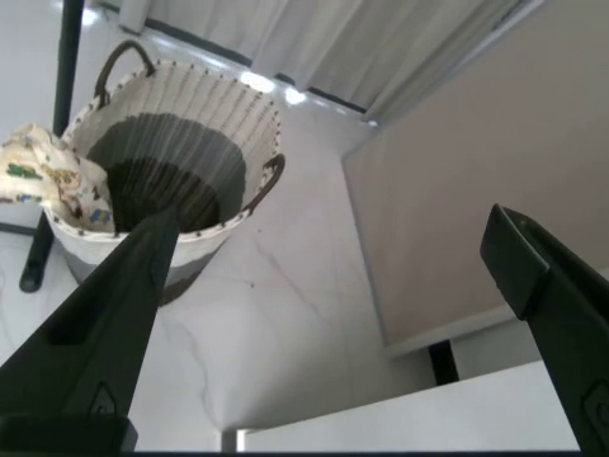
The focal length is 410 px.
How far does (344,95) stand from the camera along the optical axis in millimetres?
1824

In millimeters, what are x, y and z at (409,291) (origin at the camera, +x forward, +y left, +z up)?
(1304, -332, -198)

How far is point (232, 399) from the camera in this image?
3.321 ft

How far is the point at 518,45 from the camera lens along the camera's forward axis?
1.17 metres

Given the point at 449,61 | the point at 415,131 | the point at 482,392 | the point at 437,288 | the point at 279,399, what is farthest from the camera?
the point at 449,61

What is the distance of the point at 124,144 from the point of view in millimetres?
912

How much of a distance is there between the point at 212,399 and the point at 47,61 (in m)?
1.05

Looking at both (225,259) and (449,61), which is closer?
(225,259)

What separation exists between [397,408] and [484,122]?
0.96 metres

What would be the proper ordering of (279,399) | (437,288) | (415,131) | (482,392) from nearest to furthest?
1. (482,392)
2. (279,399)
3. (437,288)
4. (415,131)

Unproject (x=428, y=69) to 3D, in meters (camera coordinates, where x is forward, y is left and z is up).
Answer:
(1.713, -0.516, 0.664)

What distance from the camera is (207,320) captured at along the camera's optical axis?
3.493 ft

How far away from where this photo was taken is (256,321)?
1.14 metres

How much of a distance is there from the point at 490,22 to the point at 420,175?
2.319 feet

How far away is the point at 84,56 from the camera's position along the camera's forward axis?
49.03 inches

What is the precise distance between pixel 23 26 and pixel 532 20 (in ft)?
4.78

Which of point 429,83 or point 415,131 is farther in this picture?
point 429,83

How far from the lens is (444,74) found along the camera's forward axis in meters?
1.71

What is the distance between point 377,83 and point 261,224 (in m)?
0.91

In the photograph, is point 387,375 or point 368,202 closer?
point 387,375

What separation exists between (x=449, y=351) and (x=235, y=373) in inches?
28.81

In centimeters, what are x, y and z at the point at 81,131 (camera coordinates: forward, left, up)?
(66.0, 36.0, 15.7)

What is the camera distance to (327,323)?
1.26 m
